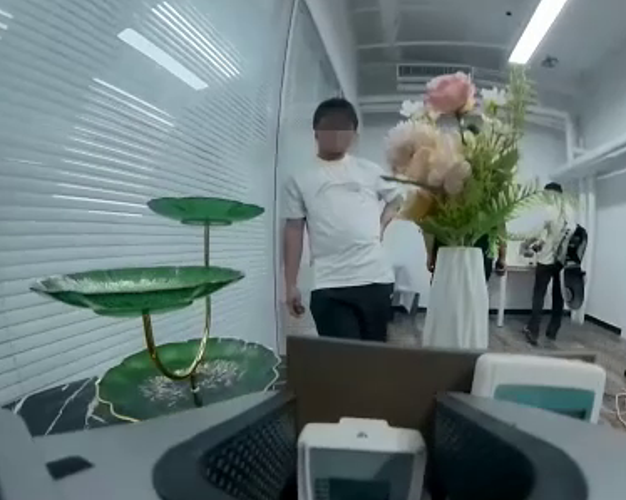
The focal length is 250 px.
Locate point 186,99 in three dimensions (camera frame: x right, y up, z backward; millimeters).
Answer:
(-357, 411, -635)

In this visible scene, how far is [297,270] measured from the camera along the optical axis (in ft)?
3.888

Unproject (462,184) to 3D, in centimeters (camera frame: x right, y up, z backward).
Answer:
(12.0, 5.6, -18.1)

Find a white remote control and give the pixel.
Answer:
(360, 480)

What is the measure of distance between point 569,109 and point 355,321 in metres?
3.943

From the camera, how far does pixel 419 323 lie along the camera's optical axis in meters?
2.806

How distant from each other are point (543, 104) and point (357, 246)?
3462 mm

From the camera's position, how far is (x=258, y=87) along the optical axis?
3.106 feet

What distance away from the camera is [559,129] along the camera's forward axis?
2355 millimetres

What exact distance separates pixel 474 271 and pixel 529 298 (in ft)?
12.395

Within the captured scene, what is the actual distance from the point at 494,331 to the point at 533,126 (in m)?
2.905

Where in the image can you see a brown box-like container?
(382, 370)

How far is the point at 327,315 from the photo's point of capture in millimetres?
1068

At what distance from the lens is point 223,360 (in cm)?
38.8

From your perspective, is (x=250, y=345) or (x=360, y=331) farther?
(x=360, y=331)

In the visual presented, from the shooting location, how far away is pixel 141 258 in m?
0.553

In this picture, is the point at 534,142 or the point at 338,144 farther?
the point at 534,142

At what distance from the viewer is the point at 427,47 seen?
2.418 meters

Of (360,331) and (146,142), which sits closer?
(146,142)
